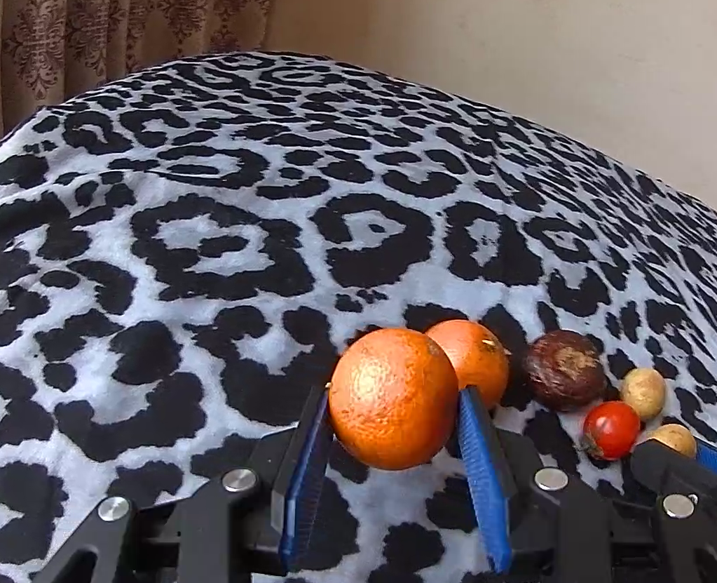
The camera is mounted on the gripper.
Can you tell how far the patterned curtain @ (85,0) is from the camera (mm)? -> 398
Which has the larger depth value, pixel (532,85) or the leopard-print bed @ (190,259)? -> pixel (532,85)
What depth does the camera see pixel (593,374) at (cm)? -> 17.3
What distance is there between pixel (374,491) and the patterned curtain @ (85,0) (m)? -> 0.655
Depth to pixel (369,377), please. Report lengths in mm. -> 109
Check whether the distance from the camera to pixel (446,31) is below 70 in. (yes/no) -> Yes
